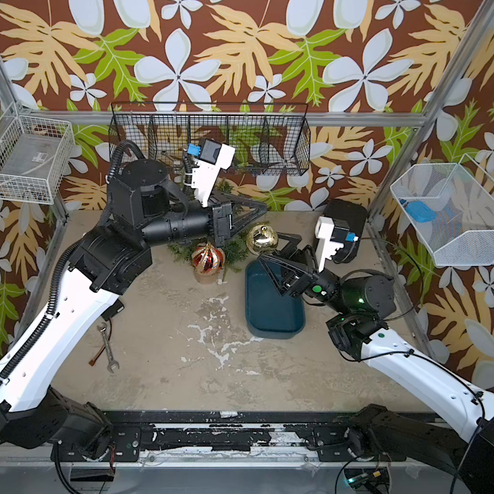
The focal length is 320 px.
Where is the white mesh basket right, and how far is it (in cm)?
(474, 223), 80.1 cm
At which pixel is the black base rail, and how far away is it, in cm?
(235, 435), 77.4 cm
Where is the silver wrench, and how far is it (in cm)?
(101, 327), 93.9 cm
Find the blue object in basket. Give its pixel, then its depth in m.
(419, 210), 0.880 m
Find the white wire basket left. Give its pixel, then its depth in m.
(27, 158), 0.874 m
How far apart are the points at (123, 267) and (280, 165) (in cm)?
85.5
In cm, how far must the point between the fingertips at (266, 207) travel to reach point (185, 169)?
14.2
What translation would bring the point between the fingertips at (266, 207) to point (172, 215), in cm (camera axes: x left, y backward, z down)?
14.2, 5.1, 1.7
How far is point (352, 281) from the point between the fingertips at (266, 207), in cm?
19.9
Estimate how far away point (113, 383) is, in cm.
84.8
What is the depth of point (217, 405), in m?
0.817
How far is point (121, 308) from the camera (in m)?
0.966
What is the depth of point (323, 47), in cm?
81.1
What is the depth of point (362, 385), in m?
0.847
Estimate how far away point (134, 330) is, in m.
0.943
